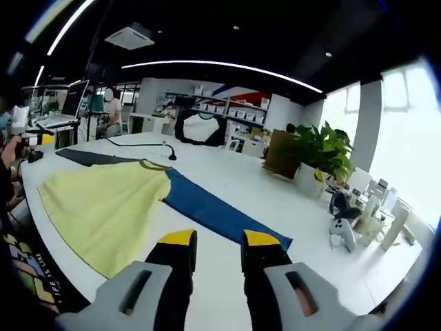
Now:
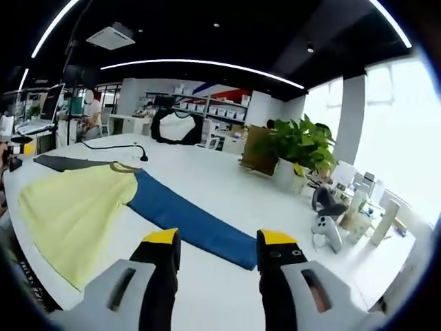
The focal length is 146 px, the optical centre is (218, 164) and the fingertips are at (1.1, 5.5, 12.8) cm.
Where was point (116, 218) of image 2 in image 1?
[152, 213]
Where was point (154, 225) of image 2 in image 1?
[191, 220]
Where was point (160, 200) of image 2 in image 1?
[195, 198]
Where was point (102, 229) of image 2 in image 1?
[140, 224]
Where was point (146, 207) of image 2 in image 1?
[182, 203]
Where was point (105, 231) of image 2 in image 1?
[143, 225]
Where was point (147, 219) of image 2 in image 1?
[184, 215]
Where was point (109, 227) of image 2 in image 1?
[146, 221]
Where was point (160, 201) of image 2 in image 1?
[194, 198]
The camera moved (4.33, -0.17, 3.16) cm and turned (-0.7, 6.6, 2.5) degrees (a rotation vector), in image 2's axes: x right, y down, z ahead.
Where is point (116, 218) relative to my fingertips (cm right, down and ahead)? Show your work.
In image 1: (152, 213)
Lens distortion: too large to triangulate
Depth: about 22.9 cm
Right of the camera: about -21.1 cm
Down from the camera: about 11.1 cm
Offset = (right, down, depth) - fingertips = (-21.1, 11.1, 22.9) - (1.1, 5.5, 12.8) = (-22.2, 5.6, 10.1) cm
Between the fingers? no
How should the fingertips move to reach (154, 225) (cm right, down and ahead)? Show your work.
In image 1: (191, 220)
Lens distortion: too large to triangulate
Depth: about 25.4 cm
Right of the camera: about -13.0 cm
Down from the camera: about 12.1 cm
Offset = (right, down, depth) - fingertips = (-13.0, 12.1, 25.4) - (1.1, 5.5, 12.8) = (-14.1, 6.6, 12.6) cm
Between the fingers? no
